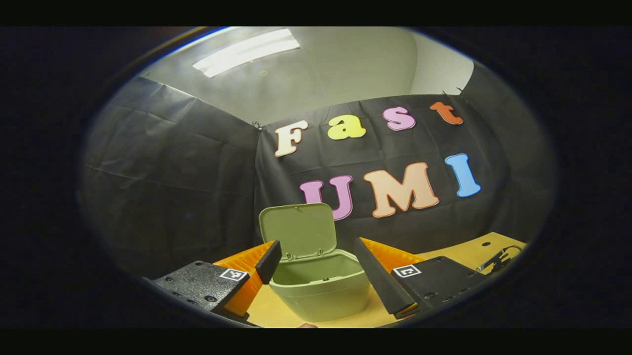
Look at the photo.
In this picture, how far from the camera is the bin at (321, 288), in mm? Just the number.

199

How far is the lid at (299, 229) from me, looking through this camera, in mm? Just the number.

381

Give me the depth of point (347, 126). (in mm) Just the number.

935

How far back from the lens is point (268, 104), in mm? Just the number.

1566

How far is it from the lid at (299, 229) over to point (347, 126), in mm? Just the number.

804

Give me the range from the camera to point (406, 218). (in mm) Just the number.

658

